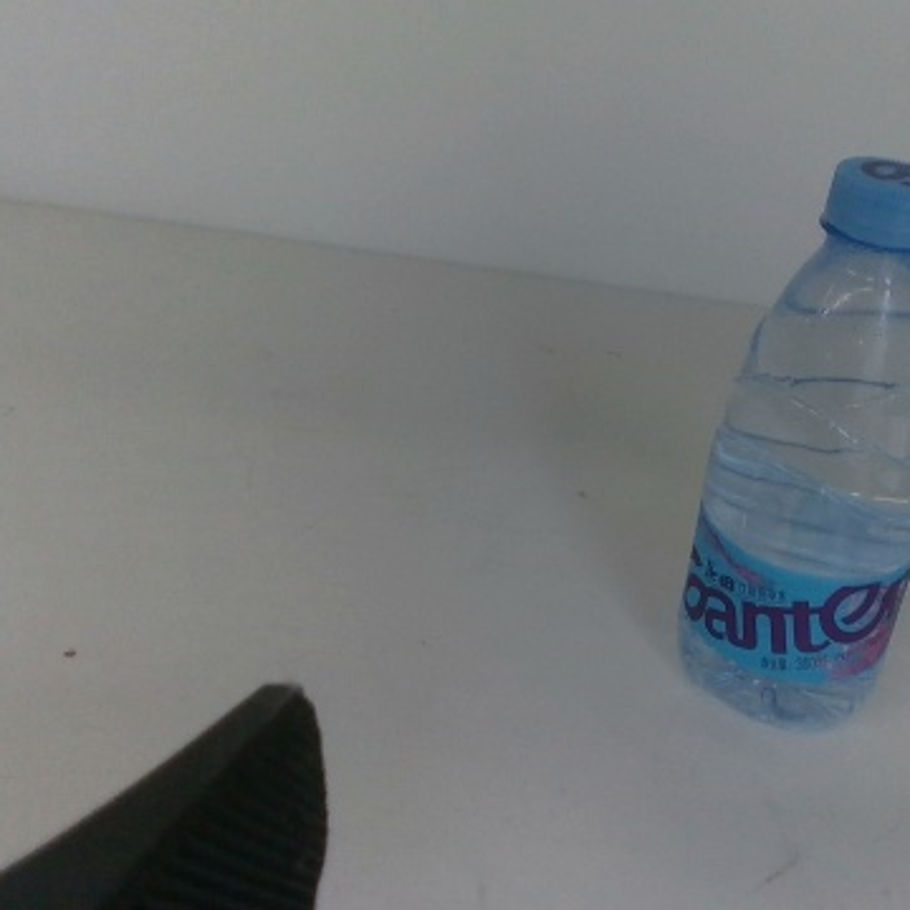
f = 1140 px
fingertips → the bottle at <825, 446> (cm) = 19.1
